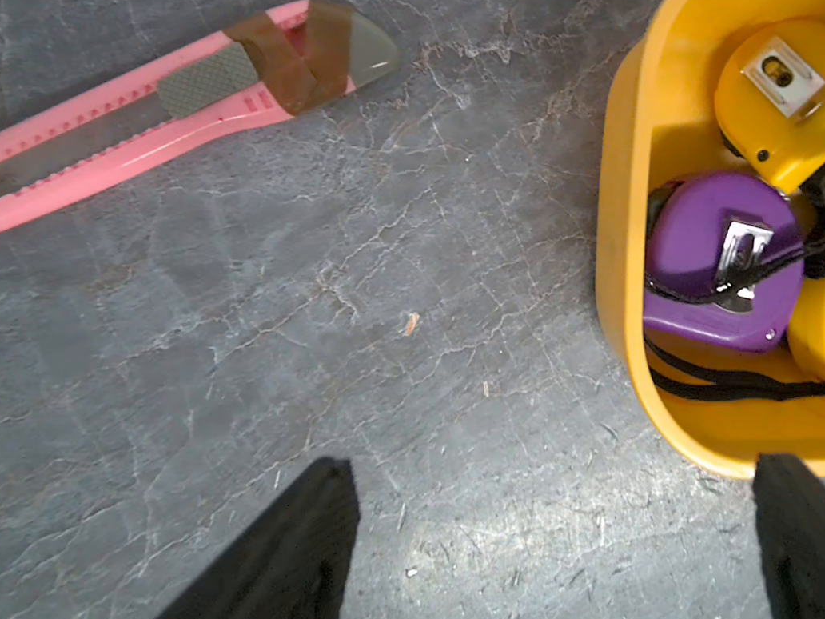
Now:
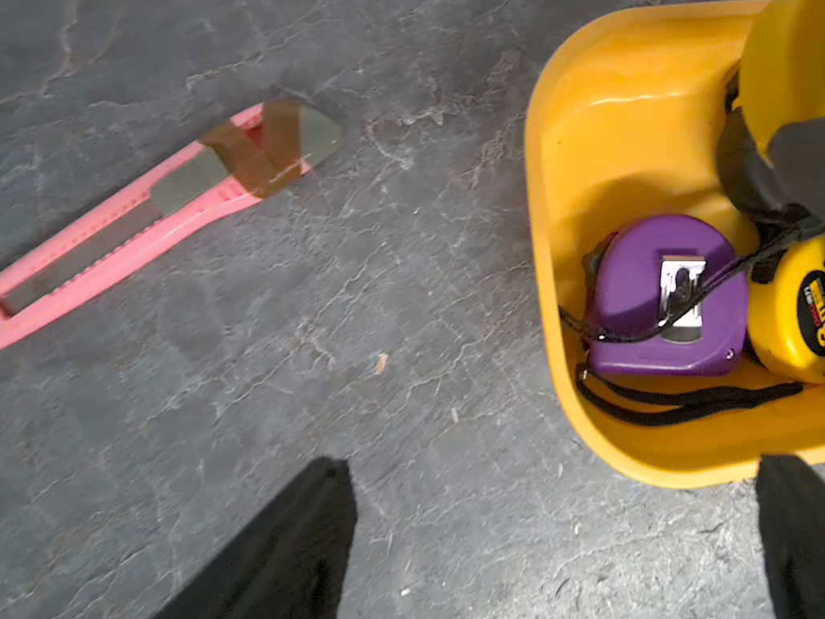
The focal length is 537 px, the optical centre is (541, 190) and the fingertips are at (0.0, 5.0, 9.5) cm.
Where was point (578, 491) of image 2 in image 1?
[604, 481]
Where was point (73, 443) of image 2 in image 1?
[31, 376]
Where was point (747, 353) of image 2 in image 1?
[783, 344]
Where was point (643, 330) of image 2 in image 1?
[696, 292]
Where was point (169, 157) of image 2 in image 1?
[183, 46]
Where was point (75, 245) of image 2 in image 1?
[52, 136]
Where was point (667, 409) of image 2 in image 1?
[702, 383]
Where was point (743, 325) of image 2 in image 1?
[788, 312]
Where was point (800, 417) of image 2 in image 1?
out of view
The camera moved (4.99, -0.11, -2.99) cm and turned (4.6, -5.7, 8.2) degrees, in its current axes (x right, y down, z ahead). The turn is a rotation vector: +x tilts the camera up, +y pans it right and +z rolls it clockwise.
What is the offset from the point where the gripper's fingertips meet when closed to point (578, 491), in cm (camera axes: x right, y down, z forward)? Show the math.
Match in image 1: (604, 481)
Lens distortion: small
Without the rotation = (604, 481) rotated by (-4.6, 5.7, -8.2) degrees = (711, 529)
Shift in x = 711 - 578 = 133 px
Pixels from centre = 711 - 541 = 170 px
Depth = (focal length · move right - pixels from centre · move ahead) / shift = (537 · 4.99 - 170 · (-2.99)) / 133 = (2679.63 - (-508.3)) / 133 = 3187.93 / 133 = 24.0 cm
Right of the camera ≈ 1.6 cm
Down from the camera ≈ 12.6 cm
Offset = (right, down, depth) - fingertips = (1.6, 12.6, 24.0) - (0.0, 5.0, 9.5) = (1.6, 7.6, 14.5) cm
Between the fingers? no
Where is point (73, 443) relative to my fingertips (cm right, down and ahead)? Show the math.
Match in image 1: (31, 376)
Lens distortion: small
Without the rotation = (31, 376) rotated by (-4.6, 5.7, -8.2) degrees = (141, 473)
Shift in x = 141 - 73 = 68 px
Pixels from centre = 141 - 541 = -400 px
Depth = (focal length · move right - pixels from centre · move ahead) / shift = (537 · 4.99 - (-400) · (-2.99)) / 68 = (2679.63 - 1196) / 68 = 1483.63 / 68 = 21.8 cm
Right of the camera ≈ -19.1 cm
Down from the camera ≈ 9.6 cm
Offset = (right, down, depth) - fingertips = (-19.1, 9.6, 21.8) - (0.0, 5.0, 9.5) = (-19.1, 4.6, 12.3) cm
Between the fingers? no
